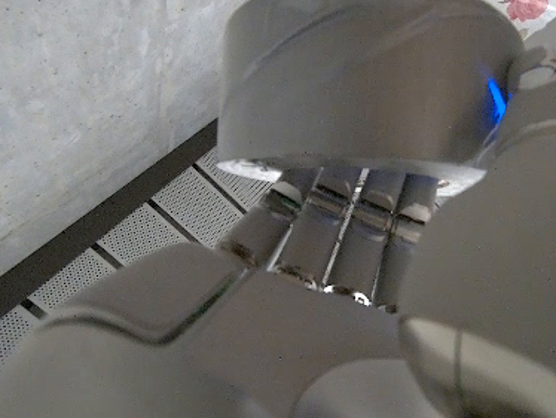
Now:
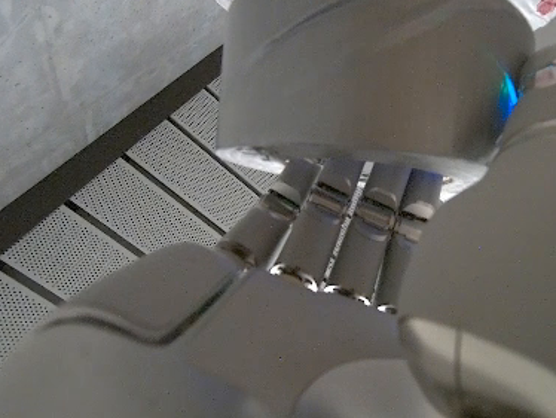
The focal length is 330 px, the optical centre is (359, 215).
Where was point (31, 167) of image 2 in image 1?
[128, 170]
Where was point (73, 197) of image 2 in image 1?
[154, 196]
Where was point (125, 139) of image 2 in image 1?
[196, 150]
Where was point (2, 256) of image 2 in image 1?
[99, 241]
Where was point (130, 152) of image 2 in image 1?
[199, 162]
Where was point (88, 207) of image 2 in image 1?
[164, 206]
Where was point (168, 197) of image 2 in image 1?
[227, 201]
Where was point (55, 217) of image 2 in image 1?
[139, 212]
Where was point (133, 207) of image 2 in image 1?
[199, 208]
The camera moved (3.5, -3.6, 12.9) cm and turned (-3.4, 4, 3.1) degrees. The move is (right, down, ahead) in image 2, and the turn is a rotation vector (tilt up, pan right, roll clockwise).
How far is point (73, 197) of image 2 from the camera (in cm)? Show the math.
Match in image 1: (154, 196)
Lens distortion: small
Corrected for the turn = (154, 196) rotated by (3.4, -4, -3.1) degrees = (118, 187)
Disparity in x = 118 - 73 = 45 px
Pixels from centre = 118 - 359 = -241 px
Depth = (focal length * move right - pixels from centre * move ahead) / disparity = (330 * 3.5 - (-241) * 12.9) / 45 = (1155 - (-3108.9)) / 45 = 4263.9 / 45 = 94.8 cm
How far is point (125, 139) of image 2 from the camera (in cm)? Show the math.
Match in image 1: (196, 150)
Lens distortion: small, but non-square pixels can throw off triangulation
Estimated depth: about 108.2 cm
